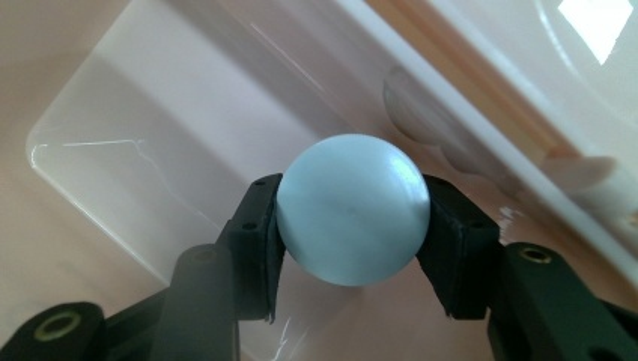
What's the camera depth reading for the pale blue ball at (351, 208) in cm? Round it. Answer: 9 cm
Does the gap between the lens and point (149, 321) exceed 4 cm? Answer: yes
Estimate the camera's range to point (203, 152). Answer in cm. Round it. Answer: 18 cm
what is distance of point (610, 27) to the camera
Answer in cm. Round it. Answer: 17 cm
